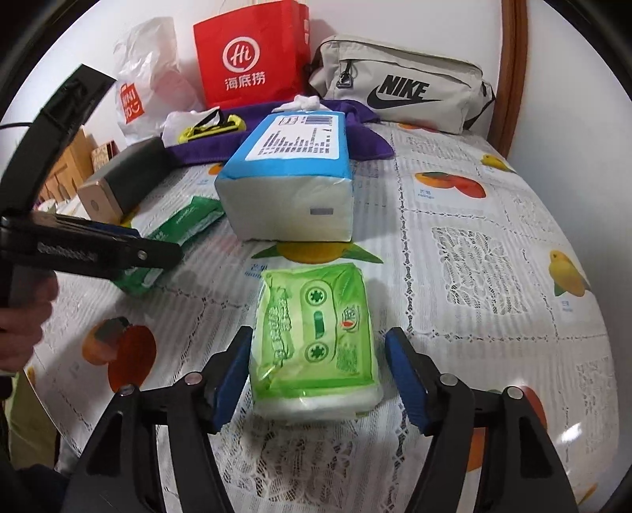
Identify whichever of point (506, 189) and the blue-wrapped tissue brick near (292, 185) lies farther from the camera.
point (506, 189)

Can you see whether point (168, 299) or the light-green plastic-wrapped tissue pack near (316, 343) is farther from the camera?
point (168, 299)

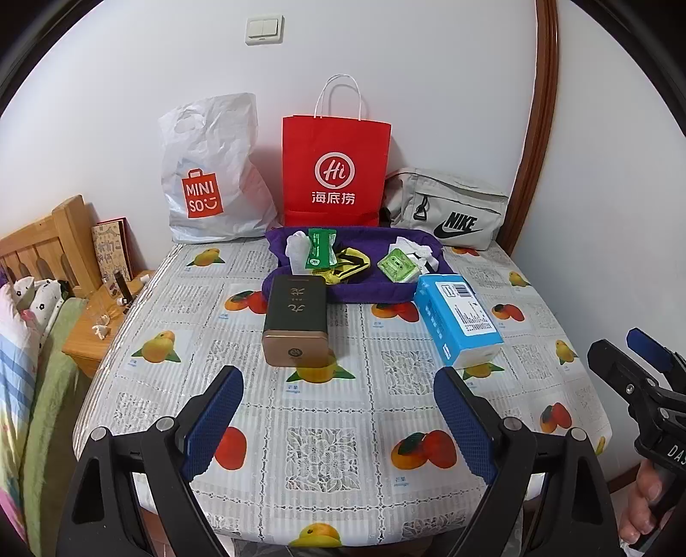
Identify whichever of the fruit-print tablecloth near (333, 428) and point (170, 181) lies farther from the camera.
point (170, 181)

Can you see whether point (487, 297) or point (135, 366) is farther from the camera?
point (487, 297)

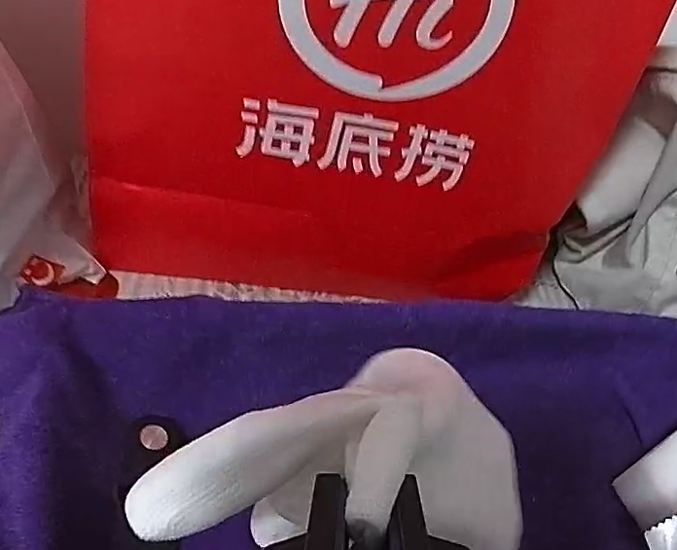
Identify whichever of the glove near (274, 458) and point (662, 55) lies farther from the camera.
point (662, 55)

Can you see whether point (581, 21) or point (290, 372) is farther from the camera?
point (290, 372)

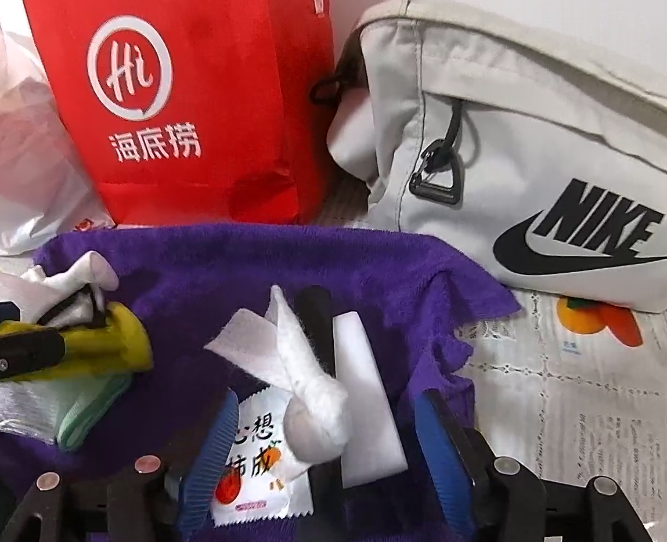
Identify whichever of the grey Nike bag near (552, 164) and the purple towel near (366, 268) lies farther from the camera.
the purple towel

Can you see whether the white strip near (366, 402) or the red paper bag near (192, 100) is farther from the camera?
the red paper bag

